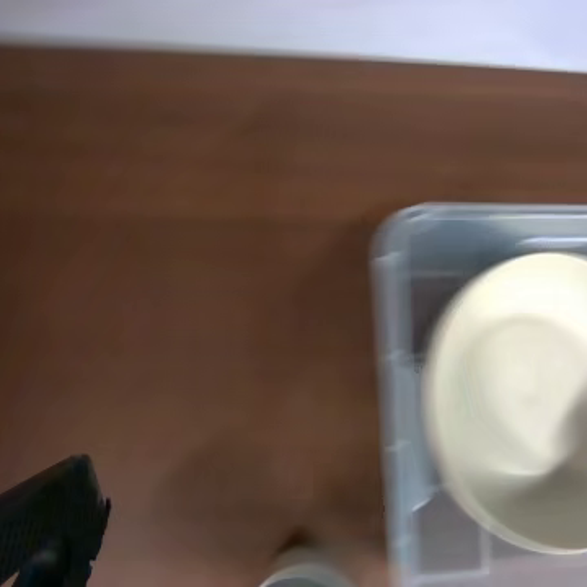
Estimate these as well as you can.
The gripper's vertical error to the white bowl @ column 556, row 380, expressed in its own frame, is 17.2 centimetres down.
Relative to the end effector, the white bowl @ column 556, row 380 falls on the right.
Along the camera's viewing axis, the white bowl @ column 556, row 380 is 41.7 centimetres out.
